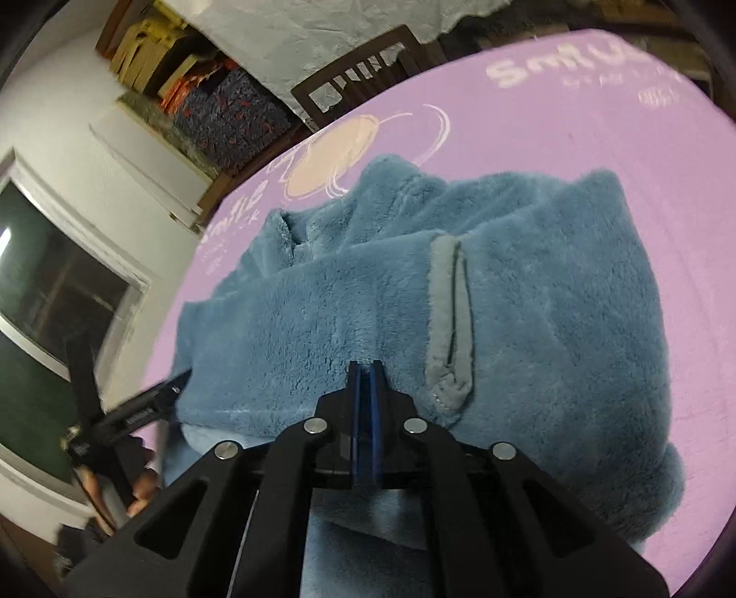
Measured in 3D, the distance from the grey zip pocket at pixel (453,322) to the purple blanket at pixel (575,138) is 6.9 inches.
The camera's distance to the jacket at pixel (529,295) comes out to 3.7 inches.
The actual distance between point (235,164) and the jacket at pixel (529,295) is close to 59.6 inches.
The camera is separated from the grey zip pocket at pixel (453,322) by 3.8 inches.
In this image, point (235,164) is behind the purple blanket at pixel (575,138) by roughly 42.8 inches.
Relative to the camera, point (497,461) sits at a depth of 2.4 inches.
